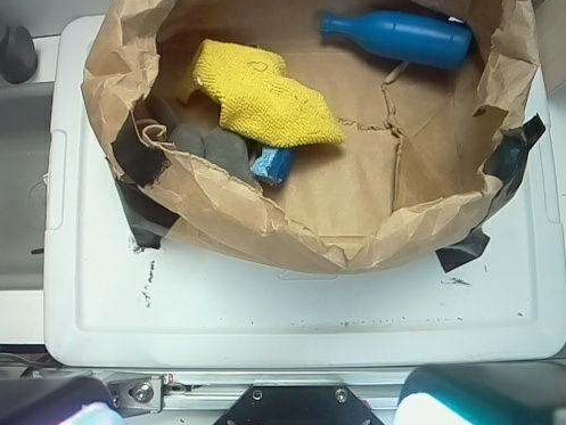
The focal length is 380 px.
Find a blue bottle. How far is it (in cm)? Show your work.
Location: (405, 37)
Endpoints: (322, 22), (470, 48)
Apparent span = sqrt((470 - 322)**2 + (48 - 22)**2) = 150 px
Physical span ~ 11.3 cm
Depth = focal length * physical span / apparent span = 380 * 11.3 / 150 = 28.6 cm
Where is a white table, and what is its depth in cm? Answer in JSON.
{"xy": [297, 313], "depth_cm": 28.7}
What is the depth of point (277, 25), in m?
0.30
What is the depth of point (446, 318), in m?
0.28
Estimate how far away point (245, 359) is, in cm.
28.7
